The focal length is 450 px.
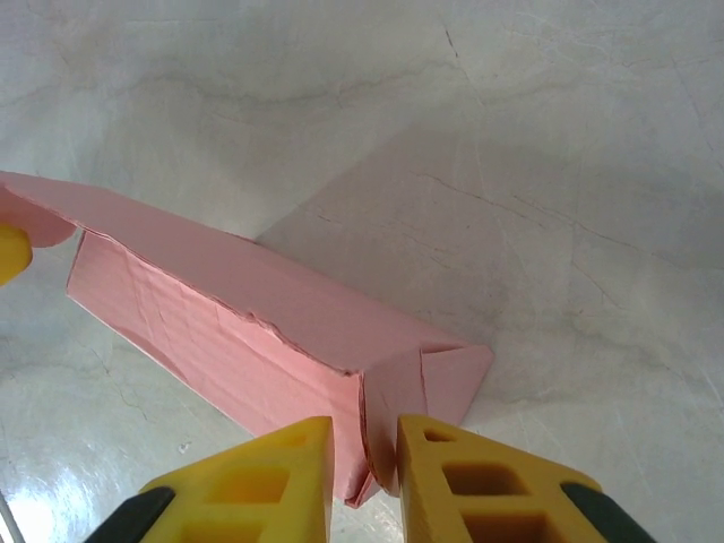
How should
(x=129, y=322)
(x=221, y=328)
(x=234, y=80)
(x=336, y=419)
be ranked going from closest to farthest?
(x=336, y=419) < (x=221, y=328) < (x=129, y=322) < (x=234, y=80)

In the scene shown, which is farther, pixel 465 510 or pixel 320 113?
pixel 320 113

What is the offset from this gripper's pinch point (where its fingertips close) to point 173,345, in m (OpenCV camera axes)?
(-0.064, -0.010, 0.058)

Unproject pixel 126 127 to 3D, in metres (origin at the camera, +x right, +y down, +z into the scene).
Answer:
(-0.178, -0.113, 0.341)

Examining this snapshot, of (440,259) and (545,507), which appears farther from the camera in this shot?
(440,259)

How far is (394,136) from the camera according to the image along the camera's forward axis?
238 millimetres

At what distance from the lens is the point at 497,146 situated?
0.700 ft

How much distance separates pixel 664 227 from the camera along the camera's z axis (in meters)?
0.179

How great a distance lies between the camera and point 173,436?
281 millimetres

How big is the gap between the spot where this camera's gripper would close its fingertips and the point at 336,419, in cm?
2.3

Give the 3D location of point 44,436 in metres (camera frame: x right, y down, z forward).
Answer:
(-0.240, 0.125, 0.338)

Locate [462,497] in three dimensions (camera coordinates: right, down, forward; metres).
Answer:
(0.014, 0.031, 0.061)

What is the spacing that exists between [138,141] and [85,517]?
27.2 cm

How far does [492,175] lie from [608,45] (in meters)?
0.074

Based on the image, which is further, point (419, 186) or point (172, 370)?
point (419, 186)

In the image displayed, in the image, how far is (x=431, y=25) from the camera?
237 millimetres

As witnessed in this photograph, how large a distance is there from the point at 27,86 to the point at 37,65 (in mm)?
22

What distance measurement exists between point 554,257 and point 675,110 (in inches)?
3.01

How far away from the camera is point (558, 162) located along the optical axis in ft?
0.657

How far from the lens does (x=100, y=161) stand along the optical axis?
1.150 ft

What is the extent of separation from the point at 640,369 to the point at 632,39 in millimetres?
142

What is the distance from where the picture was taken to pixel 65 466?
323 millimetres

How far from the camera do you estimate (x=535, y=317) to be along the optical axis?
7.73 inches

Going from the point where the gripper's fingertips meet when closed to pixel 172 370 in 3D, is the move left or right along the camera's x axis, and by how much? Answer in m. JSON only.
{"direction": "left", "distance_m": 0.064}

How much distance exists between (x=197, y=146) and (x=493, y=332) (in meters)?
0.229

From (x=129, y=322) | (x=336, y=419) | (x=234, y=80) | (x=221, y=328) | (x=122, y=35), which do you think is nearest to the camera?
(x=336, y=419)

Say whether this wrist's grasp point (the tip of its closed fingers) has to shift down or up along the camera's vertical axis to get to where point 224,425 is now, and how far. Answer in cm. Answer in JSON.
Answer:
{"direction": "down", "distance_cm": 5.6}
